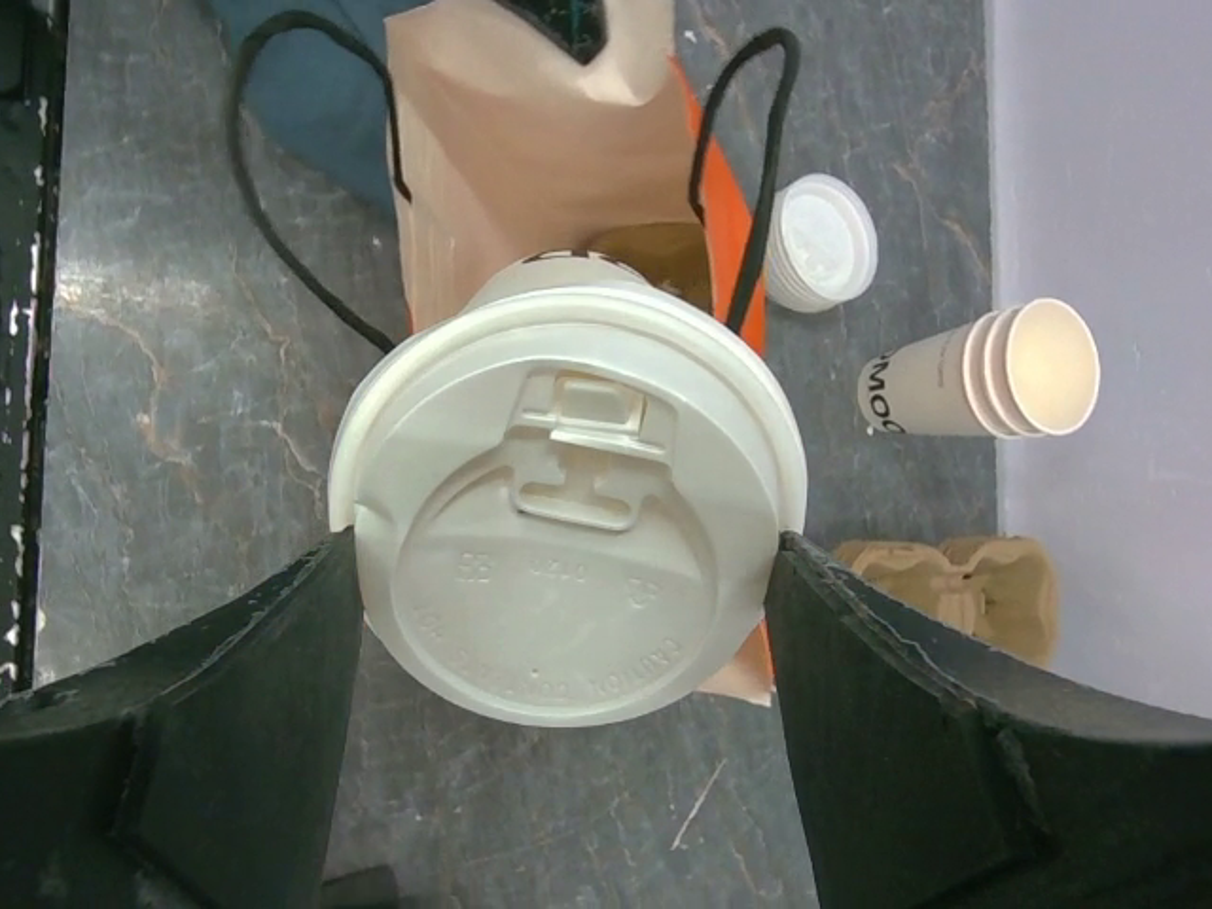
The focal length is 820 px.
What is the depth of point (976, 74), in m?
0.730
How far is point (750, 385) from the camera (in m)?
0.134
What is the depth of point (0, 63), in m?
0.396
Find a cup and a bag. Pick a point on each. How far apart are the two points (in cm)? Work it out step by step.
Cup: at (995, 379), depth ~ 52.1 cm
Bag: at (553, 150), depth ~ 32.1 cm
Difference across the image ~ 28.6 cm
Depth difference = 52.1 - 32.1 = 20.0 cm
Total distance = sqrt(difference across the image**2 + depth difference**2) = sqrt(28.6**2 + 20.0**2) = 34.9 cm
